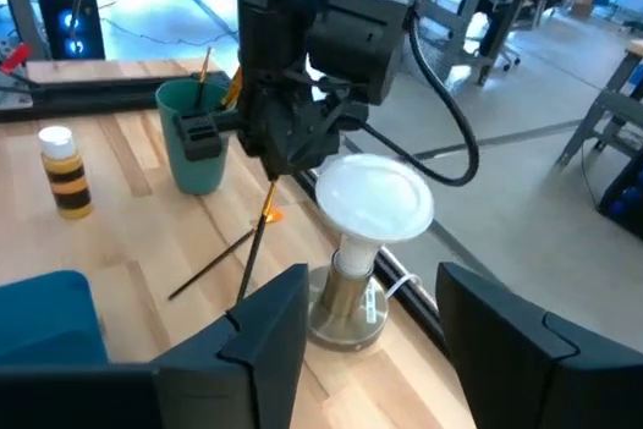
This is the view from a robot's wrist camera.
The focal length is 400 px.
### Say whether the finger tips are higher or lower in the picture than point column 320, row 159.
lower

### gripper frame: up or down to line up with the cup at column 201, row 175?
down

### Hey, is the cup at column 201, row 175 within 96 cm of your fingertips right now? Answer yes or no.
yes

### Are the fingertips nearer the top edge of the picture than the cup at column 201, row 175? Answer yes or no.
no

